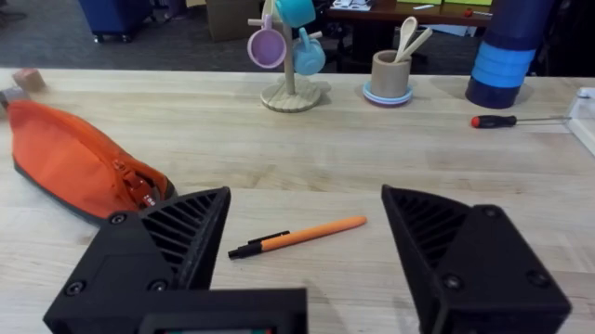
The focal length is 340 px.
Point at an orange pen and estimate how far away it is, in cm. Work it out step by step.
Position in the image: (297, 236)
Endpoints: (229, 254), (365, 217)
Size in the image = sqrt((365 - 229)^2 + (254 - 217)^2) = 141 px
Actual size: about 14.4 cm
Depth = focal length * actual size / size in the image = 340 * 14.4 / 141 = 34.7 cm
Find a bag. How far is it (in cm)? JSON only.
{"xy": [75, 161], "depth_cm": 34.2}
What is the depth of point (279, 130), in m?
0.497
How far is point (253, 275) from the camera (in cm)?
31.8
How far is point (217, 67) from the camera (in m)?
2.758
